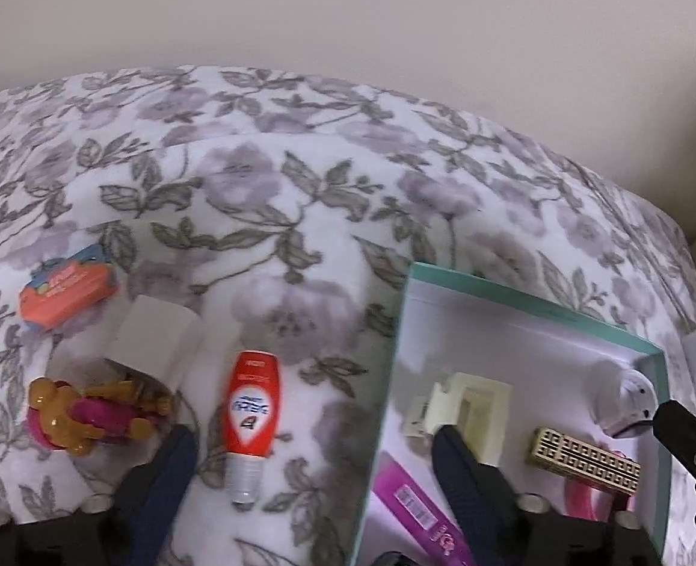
1. Find the distance between the orange packet at (x=67, y=286) and the camera. In meters, please.
0.18 m
2. camera to the spot at pixel (x=255, y=228) distance pls
In meters, please.
0.24 m
3. I'd like to know the distance between the white box at (x=157, y=335) and the purple stick at (x=424, y=515). In meters, please.
0.16 m
4. Could you estimate how far the cream hair clip at (x=470, y=413) is from the camera in meters?
0.17 m
5. How far away from the viewer does the red tube at (x=250, y=407) sit in meters?
0.16 m
6. Which has the larger distance to the camera, the purple stick at (x=424, y=515) or the pink-and-gold toy at (x=85, y=413)?
The purple stick
7. The spot at pixel (x=465, y=321) or the white box at (x=157, y=335): which one is nearer the camera?
The white box at (x=157, y=335)
8. Which would the camera see as farther away: the spot at pixel (x=551, y=186) or the spot at pixel (x=291, y=378)?
The spot at pixel (x=551, y=186)
